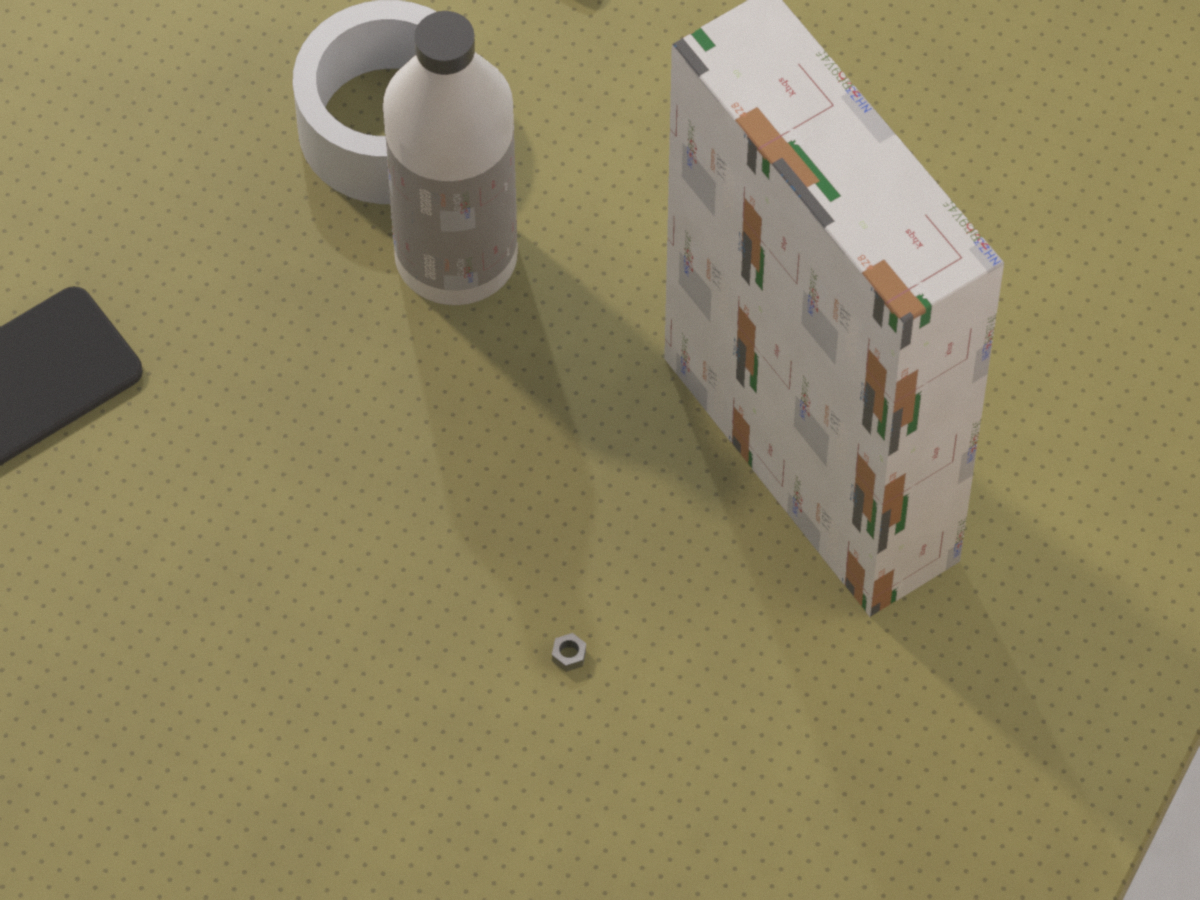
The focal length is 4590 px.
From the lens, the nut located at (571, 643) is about 2.35 metres away.
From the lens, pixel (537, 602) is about 2.37 metres away.
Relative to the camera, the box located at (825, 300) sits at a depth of 2.18 metres.
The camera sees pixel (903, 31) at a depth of 2.54 metres.
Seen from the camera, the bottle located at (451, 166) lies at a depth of 2.34 metres.
